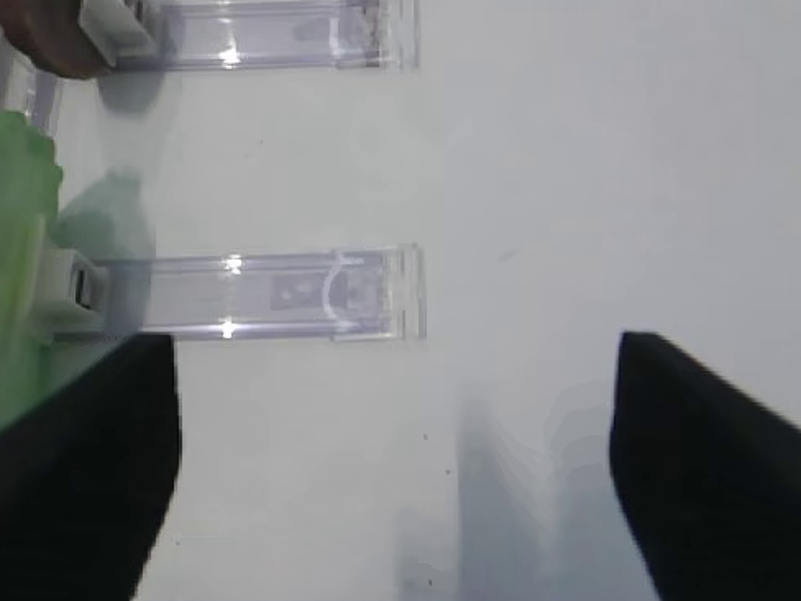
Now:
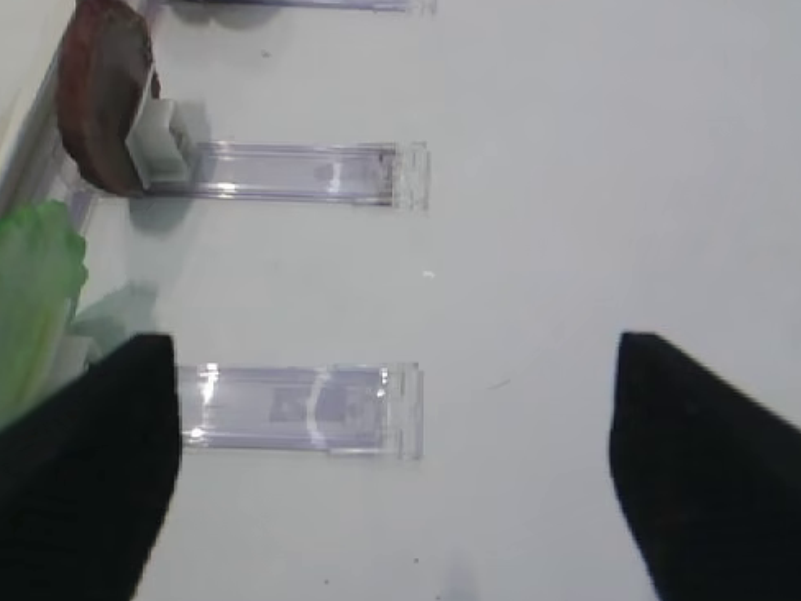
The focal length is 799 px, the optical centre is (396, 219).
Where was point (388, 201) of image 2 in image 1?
[375, 61]
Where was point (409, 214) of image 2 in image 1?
[399, 75]
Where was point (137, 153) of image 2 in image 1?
[94, 30]
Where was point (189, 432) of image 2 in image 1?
[191, 328]
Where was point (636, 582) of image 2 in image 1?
hidden
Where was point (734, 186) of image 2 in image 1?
[757, 12]
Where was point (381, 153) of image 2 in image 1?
[364, 4]
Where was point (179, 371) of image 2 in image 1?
[174, 265]
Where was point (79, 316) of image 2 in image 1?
[62, 213]
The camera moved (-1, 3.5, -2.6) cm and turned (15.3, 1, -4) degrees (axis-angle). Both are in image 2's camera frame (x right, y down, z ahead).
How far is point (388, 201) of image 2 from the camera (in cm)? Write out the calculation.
Same point in image 1: (375, 61)
Lens distortion: small
With the camera's turn undone = (375, 61) rotated by (-15.3, -1, 4) degrees = (365, 275)
Disparity in y = 275 - 201 = 74 px
Pixels from centre = 275 - 219 = 56 px
Depth = (focal length × move down - pixels from centre × move ahead) / disparity = (799 × 3.5 - 56 × (-2.6)) / 74 = (2796.5 - (-145.6)) / 74 = 2942.1 / 74 = 39.8 cm
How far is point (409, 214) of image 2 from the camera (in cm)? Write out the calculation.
Same point in image 1: (399, 75)
Lens distortion: small
With the camera's turn undone = (399, 75) rotated by (-15.3, -1, 4) degrees = (388, 290)
Disparity in y = 290 - 214 = 76 px
Pixels from centre = 290 - 219 = 71 px
Depth = (focal length × move down - pixels from centre × move ahead) / disparity = (799 × 3.5 - 71 × (-2.6)) / 76 = (2796.5 - (-184.6)) / 76 = 2981.1 / 76 = 39.2 cm
